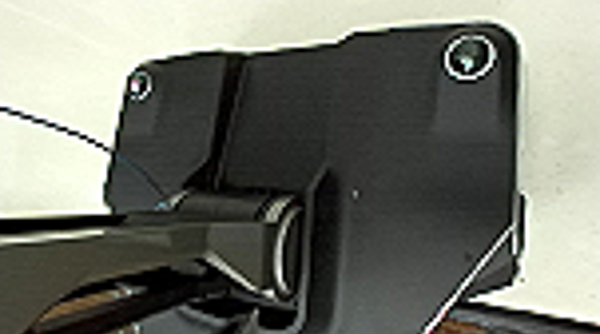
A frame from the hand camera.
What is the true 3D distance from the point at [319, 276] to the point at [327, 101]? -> approx. 25.0 centimeters
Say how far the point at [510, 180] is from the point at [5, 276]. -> approx. 43.4 centimeters
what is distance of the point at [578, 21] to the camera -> approx. 60.4 centimeters
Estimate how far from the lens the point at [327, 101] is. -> approx. 52.9 centimeters
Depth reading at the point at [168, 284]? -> approx. 33.6 centimeters
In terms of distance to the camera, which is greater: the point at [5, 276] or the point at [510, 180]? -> the point at [510, 180]
